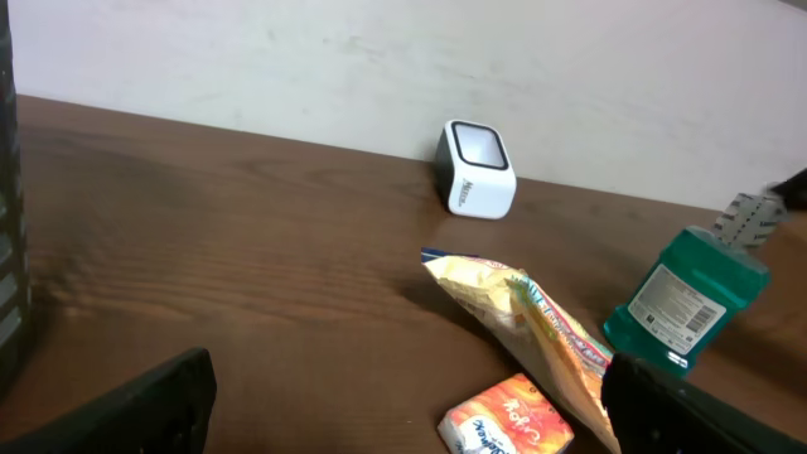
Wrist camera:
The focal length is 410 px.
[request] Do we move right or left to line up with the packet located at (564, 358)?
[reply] right
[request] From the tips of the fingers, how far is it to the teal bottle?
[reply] 32.1cm
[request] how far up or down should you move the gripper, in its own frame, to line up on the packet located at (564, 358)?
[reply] 12.5cm down
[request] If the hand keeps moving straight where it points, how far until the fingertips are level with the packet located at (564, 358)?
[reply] 13.4cm
